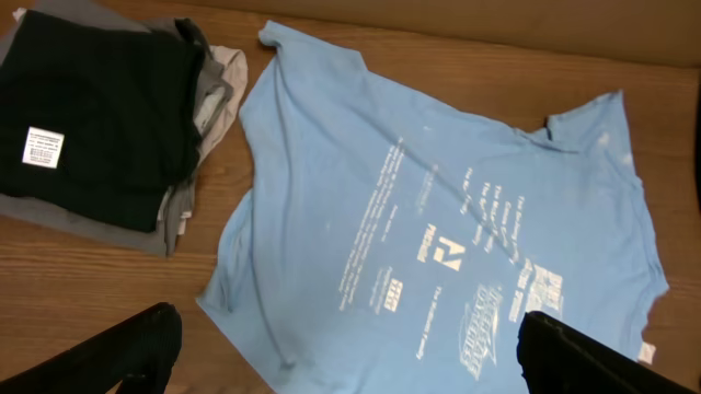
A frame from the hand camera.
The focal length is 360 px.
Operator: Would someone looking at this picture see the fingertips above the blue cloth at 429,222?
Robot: No.
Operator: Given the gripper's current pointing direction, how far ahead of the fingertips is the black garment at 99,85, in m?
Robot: Depth-wise, along the approach, the black garment at 99,85 lies in front of the fingers by 0.303 meters.
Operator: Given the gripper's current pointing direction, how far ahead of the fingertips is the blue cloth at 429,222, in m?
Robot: Depth-wise, along the approach, the blue cloth at 429,222 lies in front of the fingers by 0.382 meters.
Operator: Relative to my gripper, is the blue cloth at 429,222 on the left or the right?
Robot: To bring the tool in line with the blue cloth at 429,222, nudge it right.
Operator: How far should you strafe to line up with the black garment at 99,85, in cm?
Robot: To line the gripper up with the black garment at 99,85, it needs to move 25.9 centimeters left.
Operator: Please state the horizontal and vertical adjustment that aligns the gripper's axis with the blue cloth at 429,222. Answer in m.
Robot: In the tool frame, pointing the fingers straight at the blue cloth at 429,222 calls for a shift of 0.114 meters right and 0.190 meters down.
